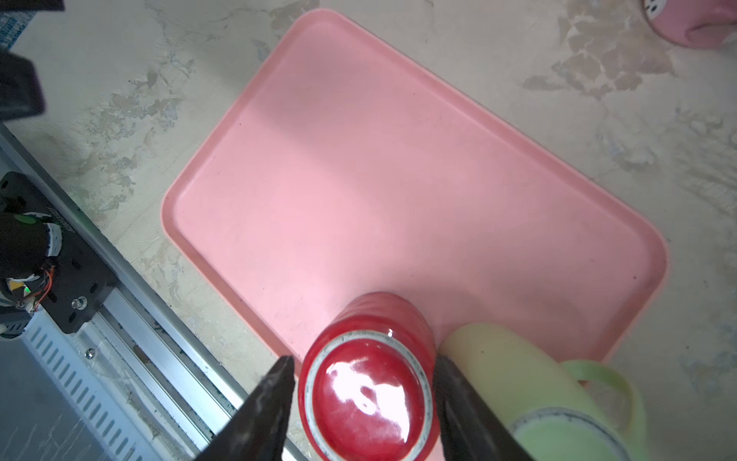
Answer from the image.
Q1. If you edit the photo so the green mug at (531, 389) and the red mug at (367, 404) trade places, would the green mug at (531, 389) then be on the right or left of the red mug at (367, 404)?
A: right B: left
A1. B

Q2. For a person standing opposite the camera and facing it, which side of the red mug at (367, 404) is the green mug at (531, 389) on from their point of view, left or right?
A: right B: left
A2. B

